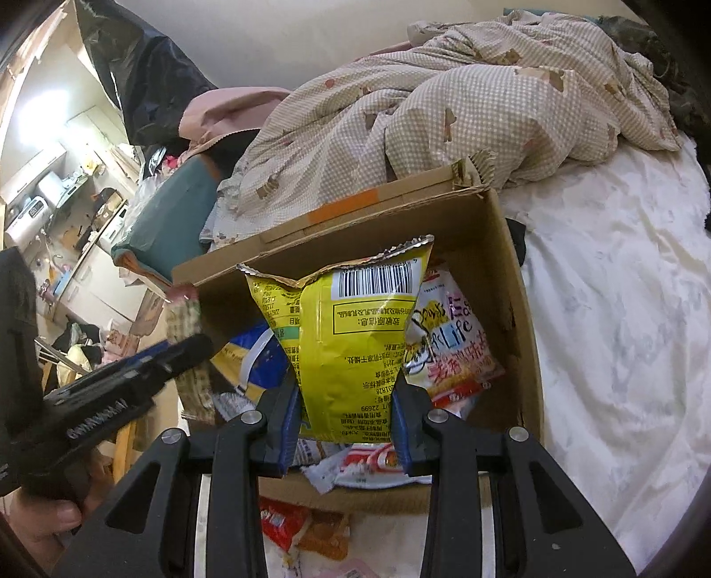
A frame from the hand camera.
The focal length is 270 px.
Of the checked quilt located at 445,102 and the yellow chip bag located at 351,338, which lies nearer to the camera? Tell me briefly. The yellow chip bag.
Could you estimate how far the red packet located at 285,520 is from the camera in centimeters? A rough figure will do. Tell me briefly. Roughly 17 cm from the viewpoint.
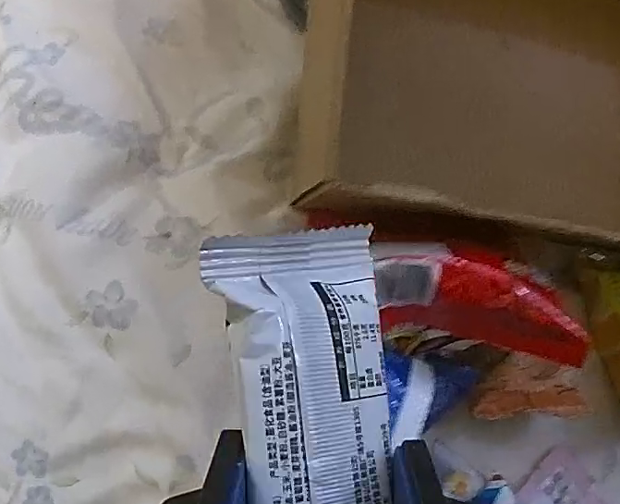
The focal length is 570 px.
Of the spot at 79,437 and the white wrapper located at 318,439, which lies nearer to the camera? Tell me briefly. The white wrapper located at 318,439.
Could you estimate how far the spot at 109,434 is from the camera in centimeters? A rough figure will do. Tell me briefly. Roughly 22 cm from the viewpoint.
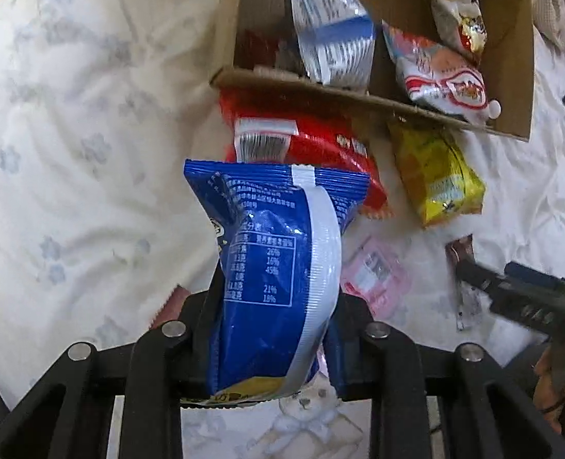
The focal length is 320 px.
Of the spot at 127,42 and the blue snack bag located at 277,271, which lies nearer to the camera? Tell me briefly. The blue snack bag located at 277,271.
Could you estimate how far the spot at 405,400 is from the camera in centimeters? A rough figure will do. Tell me briefly. Roughly 6 cm from the viewpoint.
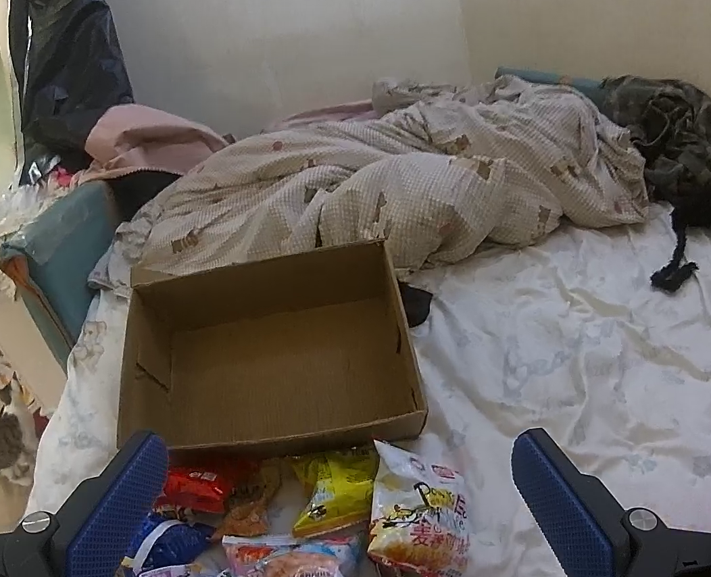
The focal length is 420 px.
Of the spot at 372,59 and the yellow packet located at 334,490, which lies nearer to the camera? Tell me briefly. The yellow packet located at 334,490.
Could you estimate how far the open cardboard box located at 270,338 is from the camera in centimeters? A rough figure will do. Tell me briefly. Roughly 48 cm from the viewpoint.
